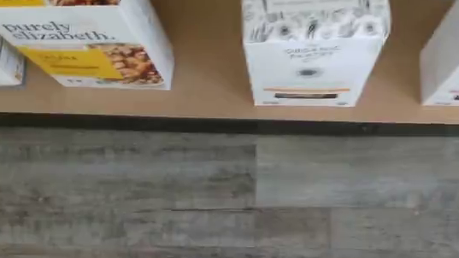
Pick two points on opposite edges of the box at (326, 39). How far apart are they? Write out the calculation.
True span ≈ 12.0 cm
Edge pixels: (243, 40), (385, 39)
Span in pixels = sqrt((385 - 243)^2 + (40 - 39)^2) = 142 px
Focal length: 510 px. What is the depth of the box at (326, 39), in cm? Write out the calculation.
Distance = focal length * true span / span in pixels = 510 * 12.0 / 142 = 43.1 cm
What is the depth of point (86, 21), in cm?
44.9
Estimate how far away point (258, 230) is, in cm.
66.5
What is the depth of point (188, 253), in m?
0.67
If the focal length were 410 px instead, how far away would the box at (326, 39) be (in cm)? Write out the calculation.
Distance = focal length * true span / span in pixels = 410 * 12.0 / 142 = 34.6 cm
